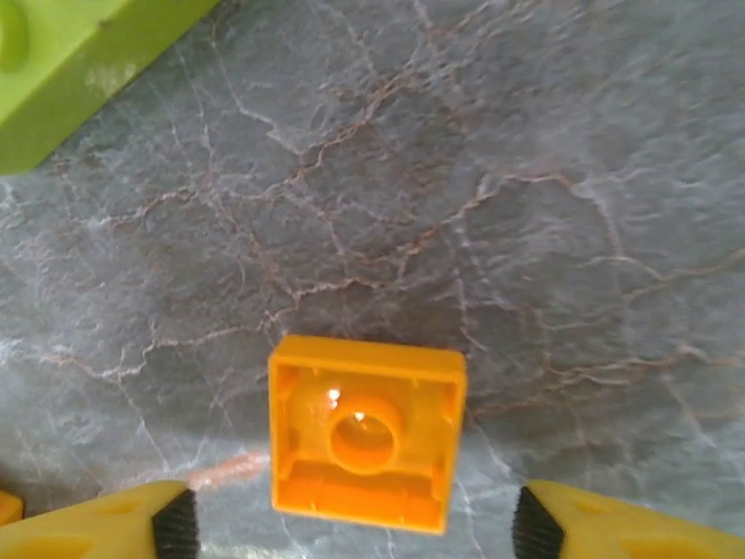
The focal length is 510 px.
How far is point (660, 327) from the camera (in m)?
0.085
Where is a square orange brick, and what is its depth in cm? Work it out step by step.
Pixel: (366, 414)
Opposite edges: (271, 419), (456, 444)
Size in pixels = √((456 - 271)² + (444 - 419)²) = 187 px
Physical size ≈ 3.1 cm
Depth = focal length × physical size / size in pixels = 510 × 3.1 / 187 = 8.5 cm
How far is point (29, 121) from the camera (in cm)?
7.6
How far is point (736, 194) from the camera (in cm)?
7.7
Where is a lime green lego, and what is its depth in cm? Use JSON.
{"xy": [22, 71], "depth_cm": 6.8}
